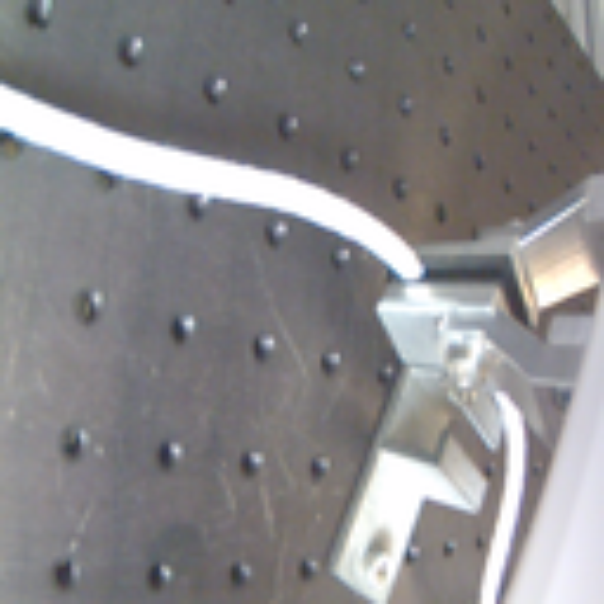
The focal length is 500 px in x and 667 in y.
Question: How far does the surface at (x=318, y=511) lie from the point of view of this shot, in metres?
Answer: The depth is 0.146m.

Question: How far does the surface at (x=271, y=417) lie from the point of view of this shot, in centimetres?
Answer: Around 13.7cm.

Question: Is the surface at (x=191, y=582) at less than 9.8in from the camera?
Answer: yes

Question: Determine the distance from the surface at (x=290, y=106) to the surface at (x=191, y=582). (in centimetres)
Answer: Somewhere around 10.5cm.

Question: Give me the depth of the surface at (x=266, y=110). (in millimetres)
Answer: That's 138mm.

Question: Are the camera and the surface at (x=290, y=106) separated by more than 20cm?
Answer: no

